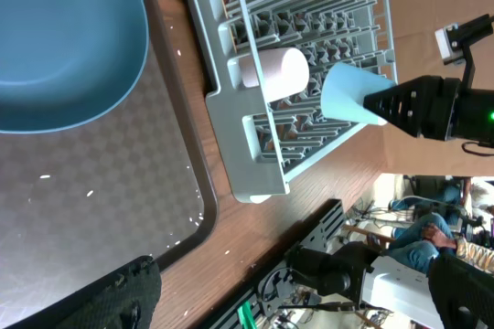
[request] Estimate the sideways and vertical offset of the big round blue plate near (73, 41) from the gripper's line of sight. Answer in a sentence.
[reply] Slide 20.6 cm left and 5.5 cm up.
[request] I need the approach-axis distance from the fingertips to the big round blue plate. Tell me briefly.
[reply] About 22.8 cm along the axis.
